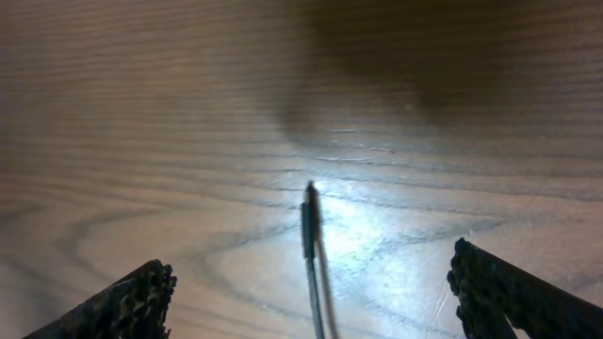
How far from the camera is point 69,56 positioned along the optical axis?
18.5 centimetres

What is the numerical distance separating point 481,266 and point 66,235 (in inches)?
10.48

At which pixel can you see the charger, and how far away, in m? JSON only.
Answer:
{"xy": [310, 216], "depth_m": 0.168}

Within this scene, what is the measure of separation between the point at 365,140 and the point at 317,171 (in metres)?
0.03

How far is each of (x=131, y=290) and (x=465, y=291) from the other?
0.09 meters

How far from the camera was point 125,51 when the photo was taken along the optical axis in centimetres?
17.4

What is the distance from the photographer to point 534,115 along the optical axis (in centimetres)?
13.1

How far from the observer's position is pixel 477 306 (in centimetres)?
7.7

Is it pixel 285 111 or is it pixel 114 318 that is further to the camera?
pixel 285 111

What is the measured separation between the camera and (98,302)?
0.218 ft

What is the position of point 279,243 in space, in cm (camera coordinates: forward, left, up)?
(18.0, 1.1, -4.4)

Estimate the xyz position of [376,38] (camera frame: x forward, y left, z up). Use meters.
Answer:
(0.139, -0.036, 0.059)

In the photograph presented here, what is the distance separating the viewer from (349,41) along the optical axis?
143 mm

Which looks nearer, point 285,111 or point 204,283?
point 285,111

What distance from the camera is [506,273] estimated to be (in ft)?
0.23

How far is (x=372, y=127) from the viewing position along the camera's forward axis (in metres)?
0.15

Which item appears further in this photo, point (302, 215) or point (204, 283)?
point (204, 283)

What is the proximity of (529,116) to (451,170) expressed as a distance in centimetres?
3.9
